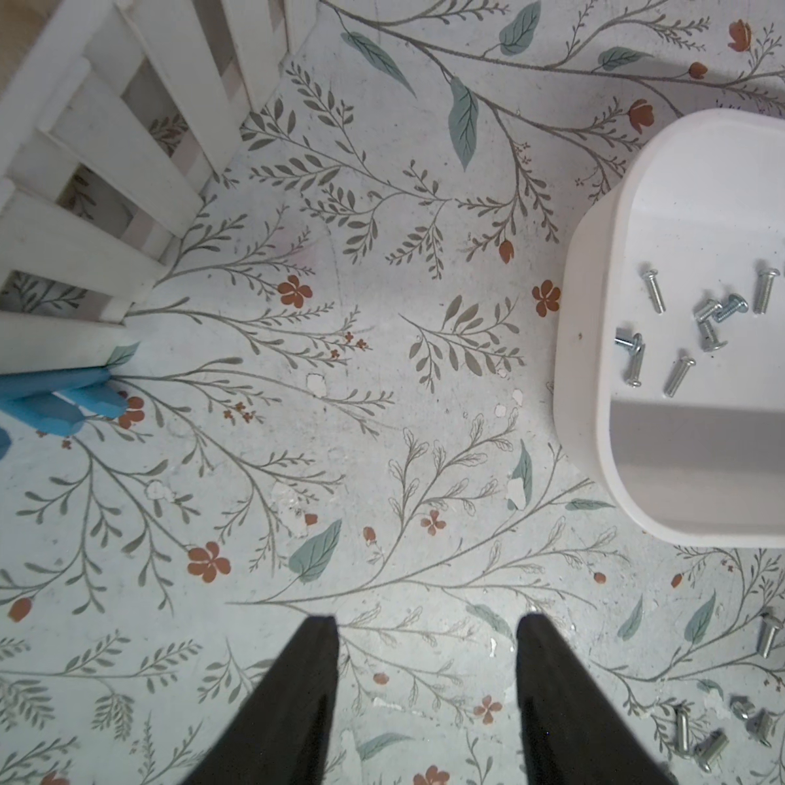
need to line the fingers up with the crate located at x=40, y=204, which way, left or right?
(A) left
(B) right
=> A
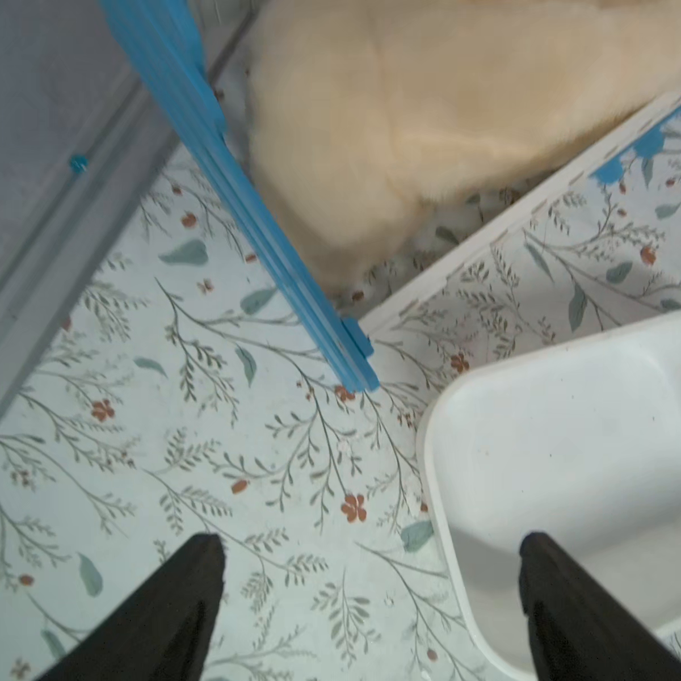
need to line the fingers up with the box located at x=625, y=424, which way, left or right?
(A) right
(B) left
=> A
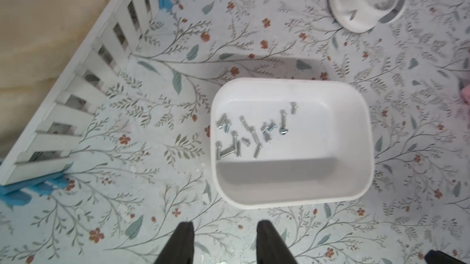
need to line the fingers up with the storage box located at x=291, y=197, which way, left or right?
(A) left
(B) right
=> B
